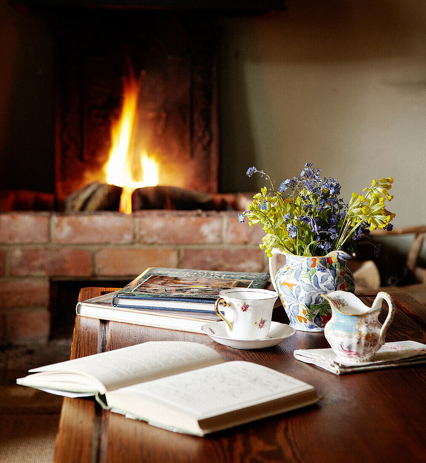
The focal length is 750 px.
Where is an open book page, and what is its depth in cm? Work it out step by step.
Pixel: (214, 388)
Opposite edges: (106, 397), (310, 385)
Size in pixels = √((310 - 106)² + (397 - 385)²) = 204 px
Real size ≈ 24.0 cm
Distance = focal length · real size / size in pixels = 750 · 24.0 / 204 = 88.2 cm
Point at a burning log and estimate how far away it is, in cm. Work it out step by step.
Pixel: (170, 198)
Opposite edges: (131, 197), (214, 201)
Size in pixels = √((214 - 131)² + (201 - 197)²) = 83 px
Real size ≈ 25.4 cm
Distance = focal length · real size / size in pixels = 750 · 25.4 / 83 = 229.5 cm
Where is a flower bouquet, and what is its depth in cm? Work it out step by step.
Pixel: (314, 237)
Opposite edges: (292, 325), (330, 177)
Size in pixels = √((330 - 292)² + (325 - 177)²) = 153 px
Real size ≈ 23.8 cm
Distance = focal length · real size / size in pixels = 750 · 23.8 / 153 = 116.7 cm
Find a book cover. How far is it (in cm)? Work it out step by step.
Pixel: (185, 285)
Opposite edges: (112, 296), (268, 278)
Size in pixels = √((268 - 112)² + (296 - 278)²) = 157 px
Real size ≈ 27.2 cm
Distance = focal length · real size / size in pixels = 750 · 27.2 / 157 = 129.9 cm
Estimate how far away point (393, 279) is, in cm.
268.6
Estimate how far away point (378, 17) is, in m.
2.725
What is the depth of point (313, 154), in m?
2.796
